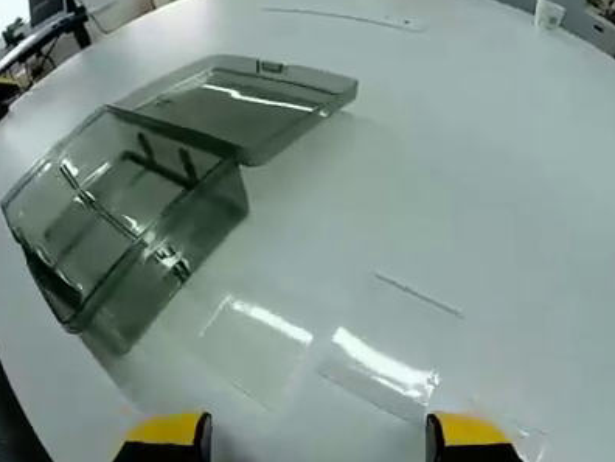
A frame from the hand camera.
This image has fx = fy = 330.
Could you work out the distance between the spot at (x=249, y=371) and the guide fixture located at (x=118, y=224)? Roughly is fine.
approx. 137 millimetres
Could you work out the distance between the white table located at (x=514, y=157) and the spot at (x=508, y=218)? Roughly is fine.
approx. 70 millimetres
Could you work out the distance between the spot at (x=336, y=248) and the spot at (x=320, y=187)? Roughly is fine.
approx. 46 millimetres
Could you work out the distance between the spot at (x=469, y=350) and the spot at (x=514, y=316)? Roughly is fine.
approx. 34 millimetres
Need depth of the white table located at (x=514, y=157) from the camera. Roughly is fine.
approx. 213 millimetres
Depth order question: does the spot at (x=514, y=316) come after the guide fixture located at (x=118, y=224) going away from the camera?
no
Compare the depth of the spot at (x=348, y=269) and the spot at (x=320, y=187). Which is farther?
the spot at (x=320, y=187)
